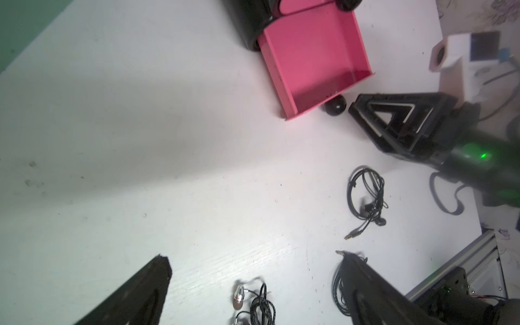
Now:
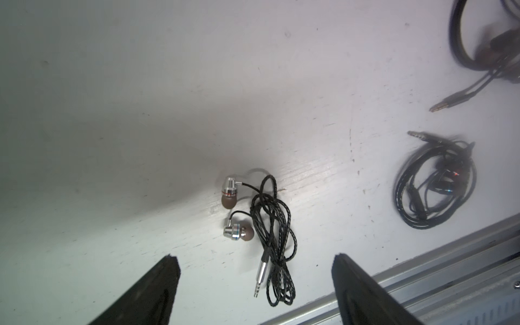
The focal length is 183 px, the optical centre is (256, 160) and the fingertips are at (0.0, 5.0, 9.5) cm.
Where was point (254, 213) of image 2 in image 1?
[252, 311]
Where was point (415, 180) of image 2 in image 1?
[342, 281]
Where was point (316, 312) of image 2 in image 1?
out of view
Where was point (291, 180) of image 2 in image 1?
[274, 284]
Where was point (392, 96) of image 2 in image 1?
[326, 231]
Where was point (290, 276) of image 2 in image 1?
out of view
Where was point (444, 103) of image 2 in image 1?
[350, 235]
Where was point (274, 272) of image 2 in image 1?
out of view
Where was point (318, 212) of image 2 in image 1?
[290, 307]
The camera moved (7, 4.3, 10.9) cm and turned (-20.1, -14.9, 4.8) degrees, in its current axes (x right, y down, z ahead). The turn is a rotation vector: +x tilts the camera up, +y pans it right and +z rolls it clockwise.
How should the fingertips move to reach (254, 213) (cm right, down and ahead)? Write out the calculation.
Same point in image 1: (252, 311)
Lens distortion: small
Without the rotation = (252, 311) rotated by (20.1, 14.9, -4.8) degrees = (305, 225)
Shift in x = 305 - 254 = 51 px
Pixels from centre = 305 - 256 = 49 px
Depth = (focal length × move right - pixels from centre × move ahead) / shift = (183 × 7 - 49 × 10.9) / 51 = (1281 - 534.1) / 51 = 746.9 / 51 = 14.6 cm
Right of the camera ≈ -0.2 cm
Down from the camera ≈ 4.0 cm
From the fingertips = (right, down, depth) - fingertips = (-0.2, 4.0, 14.6) - (0.0, 5.0, 9.5) = (-0.2, -1.0, 5.1) cm
Would closing now pinch that exact spot? no
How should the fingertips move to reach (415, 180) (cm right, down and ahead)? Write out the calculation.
Same point in image 1: (342, 281)
Lens distortion: small, but non-square pixels can throw off triangulation
Depth ≈ 16.8 cm
Right of the camera ≈ 14.7 cm
Down from the camera ≈ 1.7 cm
From the fingertips = (right, down, depth) - fingertips = (14.7, 1.7, 16.8) - (0.0, 5.0, 9.5) = (14.7, -3.3, 7.3) cm
Would closing now pinch that exact spot? no
